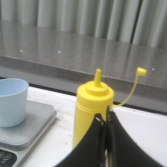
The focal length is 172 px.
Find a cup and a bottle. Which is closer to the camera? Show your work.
Cup: pixel (8, 101), depth ≈ 31.8 cm
Bottle: pixel (87, 114), depth ≈ 28.6 cm
Depths: 28.6 < 31.8
Answer: bottle
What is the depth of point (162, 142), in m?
0.426
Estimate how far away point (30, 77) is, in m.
0.590
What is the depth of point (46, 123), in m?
0.409
